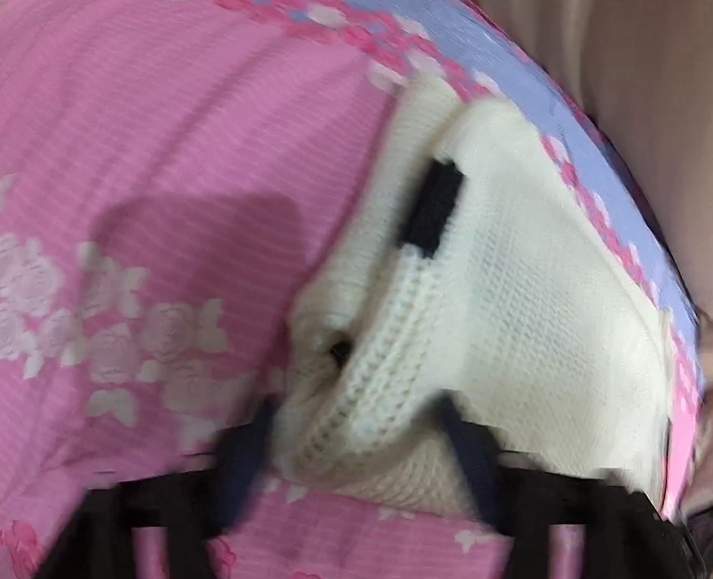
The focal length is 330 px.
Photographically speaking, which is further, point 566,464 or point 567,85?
point 567,85

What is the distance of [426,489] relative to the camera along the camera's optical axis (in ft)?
0.329

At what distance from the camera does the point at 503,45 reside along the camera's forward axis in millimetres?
322

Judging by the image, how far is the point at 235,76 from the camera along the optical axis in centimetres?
14.1

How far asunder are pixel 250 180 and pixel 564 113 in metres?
0.394

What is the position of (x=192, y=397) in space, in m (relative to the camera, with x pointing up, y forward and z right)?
(-0.038, 0.104, -0.059)

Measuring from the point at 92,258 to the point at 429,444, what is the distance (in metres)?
0.142

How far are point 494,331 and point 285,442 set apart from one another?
0.108m

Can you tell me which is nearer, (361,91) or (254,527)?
(254,527)

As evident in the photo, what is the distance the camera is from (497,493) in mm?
66

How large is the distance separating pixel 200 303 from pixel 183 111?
0.308 ft

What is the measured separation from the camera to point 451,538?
0.443 ft

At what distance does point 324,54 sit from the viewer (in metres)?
0.171

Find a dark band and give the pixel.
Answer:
(437, 210)

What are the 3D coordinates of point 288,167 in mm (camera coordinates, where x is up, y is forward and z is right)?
(56, 142, -31)

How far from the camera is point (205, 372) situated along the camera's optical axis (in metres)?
0.108

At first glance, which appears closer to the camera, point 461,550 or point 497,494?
point 497,494

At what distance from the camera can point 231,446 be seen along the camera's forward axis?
76 millimetres
